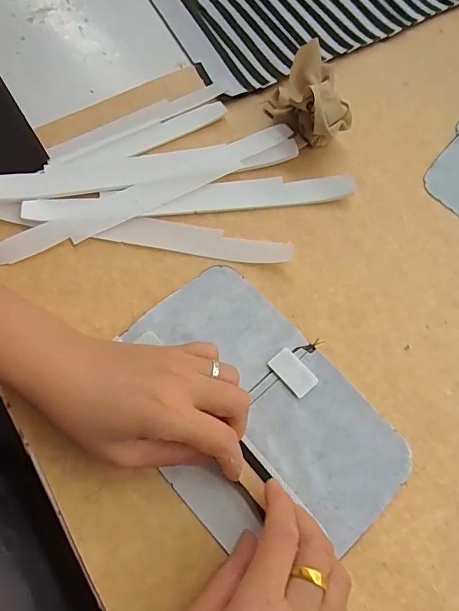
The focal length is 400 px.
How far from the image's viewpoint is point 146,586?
0.762 feet

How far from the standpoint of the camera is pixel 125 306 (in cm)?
29.3

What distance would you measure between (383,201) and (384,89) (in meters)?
0.124

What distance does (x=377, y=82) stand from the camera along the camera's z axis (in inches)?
14.96

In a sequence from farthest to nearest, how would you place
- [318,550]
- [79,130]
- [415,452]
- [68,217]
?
[79,130]
[68,217]
[415,452]
[318,550]

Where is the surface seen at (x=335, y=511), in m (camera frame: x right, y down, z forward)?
(0.066, 0.128, 0.251)

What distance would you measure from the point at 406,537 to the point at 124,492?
17.6 cm

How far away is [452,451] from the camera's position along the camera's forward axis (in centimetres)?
26.7

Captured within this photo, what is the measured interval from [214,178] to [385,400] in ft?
0.702

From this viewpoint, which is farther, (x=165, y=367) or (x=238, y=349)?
(x=238, y=349)

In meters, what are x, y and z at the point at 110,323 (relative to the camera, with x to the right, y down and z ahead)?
(-0.084, 0.013, 0.286)

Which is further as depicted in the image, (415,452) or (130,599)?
(415,452)

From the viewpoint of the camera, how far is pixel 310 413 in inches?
10.70

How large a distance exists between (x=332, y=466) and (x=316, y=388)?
1.97 inches

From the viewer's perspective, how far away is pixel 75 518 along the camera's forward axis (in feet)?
0.791

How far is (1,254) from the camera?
0.300 meters

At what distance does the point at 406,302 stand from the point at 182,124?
241 mm

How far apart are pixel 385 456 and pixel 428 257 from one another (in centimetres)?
15.9

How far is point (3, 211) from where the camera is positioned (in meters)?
0.307

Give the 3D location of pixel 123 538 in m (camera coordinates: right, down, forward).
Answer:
(-0.063, 0.138, 0.240)

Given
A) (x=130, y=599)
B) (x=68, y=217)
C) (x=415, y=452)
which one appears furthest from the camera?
(x=68, y=217)

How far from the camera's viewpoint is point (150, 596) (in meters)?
0.231

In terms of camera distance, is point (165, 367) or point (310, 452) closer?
point (165, 367)
